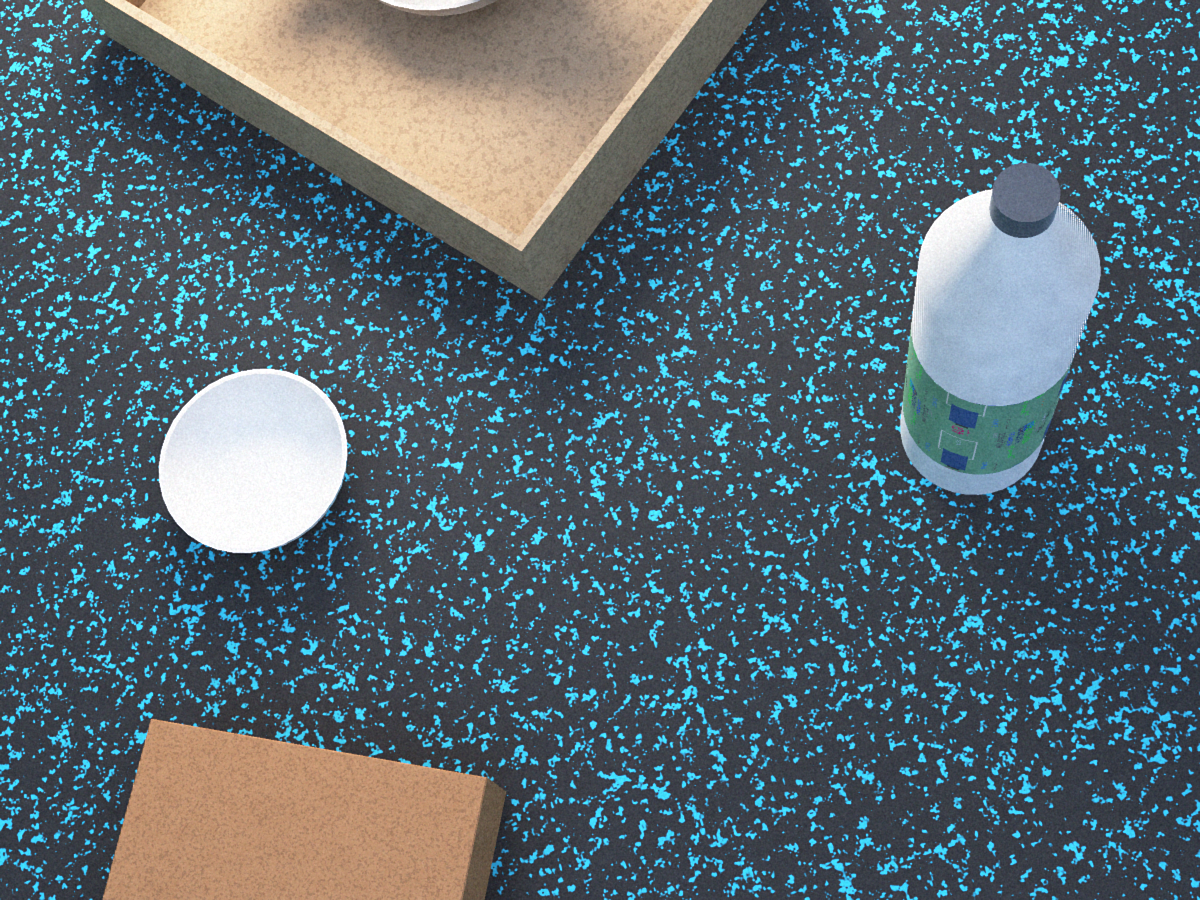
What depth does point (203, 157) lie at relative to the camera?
1182 mm

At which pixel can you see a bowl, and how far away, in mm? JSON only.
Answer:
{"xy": [253, 461], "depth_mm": 1095}

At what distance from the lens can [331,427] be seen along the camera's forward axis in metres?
1.08

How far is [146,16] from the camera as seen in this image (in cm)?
113.7

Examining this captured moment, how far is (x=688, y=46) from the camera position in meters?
1.09

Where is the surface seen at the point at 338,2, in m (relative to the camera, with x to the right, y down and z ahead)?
(-0.189, -0.324, 1.207)

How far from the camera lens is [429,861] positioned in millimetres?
938

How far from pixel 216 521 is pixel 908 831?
47.4 centimetres

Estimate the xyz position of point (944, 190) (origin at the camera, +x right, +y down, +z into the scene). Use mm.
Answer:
(227, -171, 1099)

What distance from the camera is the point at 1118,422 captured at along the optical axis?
1.03m

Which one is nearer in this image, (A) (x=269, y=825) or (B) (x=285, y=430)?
(A) (x=269, y=825)

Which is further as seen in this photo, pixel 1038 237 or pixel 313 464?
pixel 313 464

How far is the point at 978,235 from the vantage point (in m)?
0.78

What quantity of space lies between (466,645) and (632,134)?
348mm

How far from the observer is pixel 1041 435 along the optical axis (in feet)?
3.18

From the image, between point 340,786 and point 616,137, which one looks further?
point 616,137

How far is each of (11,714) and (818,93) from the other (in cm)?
67.0

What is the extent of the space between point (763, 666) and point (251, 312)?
42.4 cm
